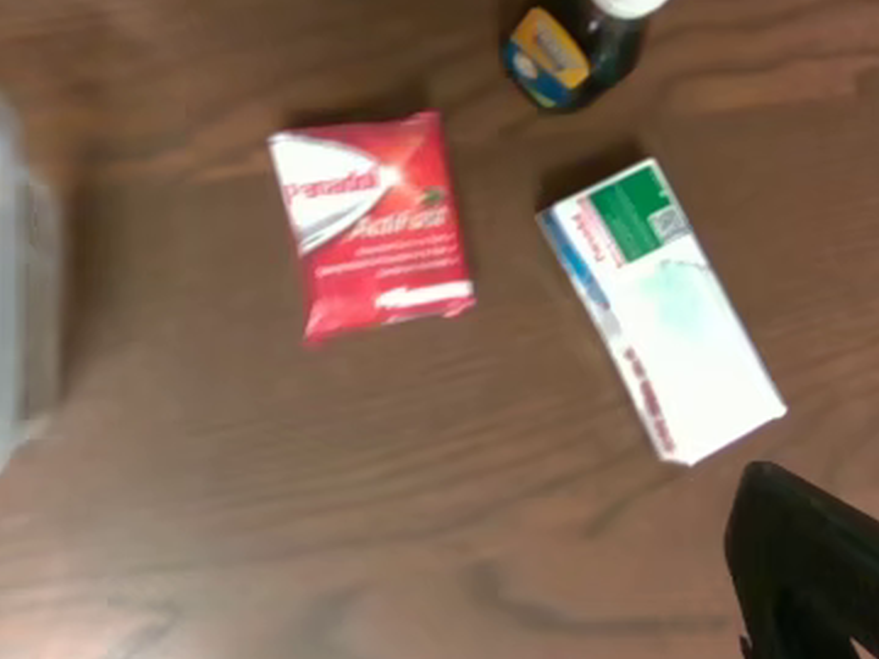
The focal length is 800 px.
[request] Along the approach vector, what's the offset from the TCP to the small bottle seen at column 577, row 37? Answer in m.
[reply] about 0.241 meters
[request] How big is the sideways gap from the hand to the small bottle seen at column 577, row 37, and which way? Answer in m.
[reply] 0.093 meters right
